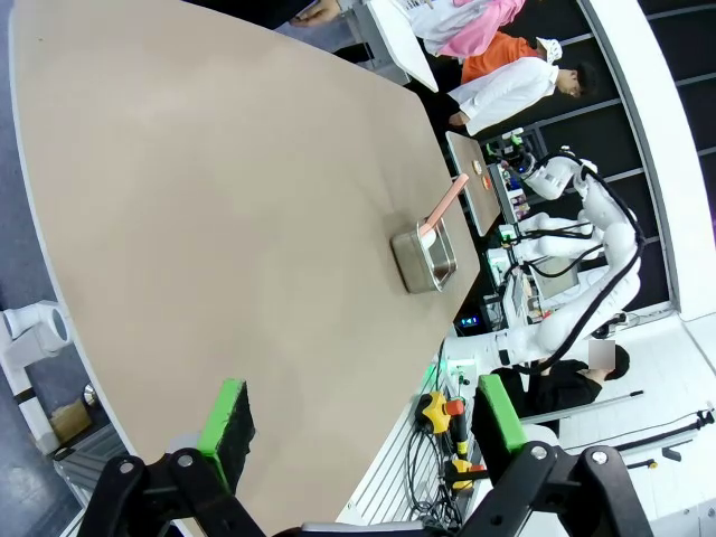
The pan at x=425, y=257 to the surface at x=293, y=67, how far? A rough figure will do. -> 36 centimeters or so.
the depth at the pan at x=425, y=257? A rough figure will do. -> 65 centimeters, roughly.
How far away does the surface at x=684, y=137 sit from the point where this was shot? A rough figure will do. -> It's about 317 centimeters away.
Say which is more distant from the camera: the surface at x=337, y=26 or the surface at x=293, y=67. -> I think the surface at x=337, y=26.
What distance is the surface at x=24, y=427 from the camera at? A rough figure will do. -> 72 centimeters.
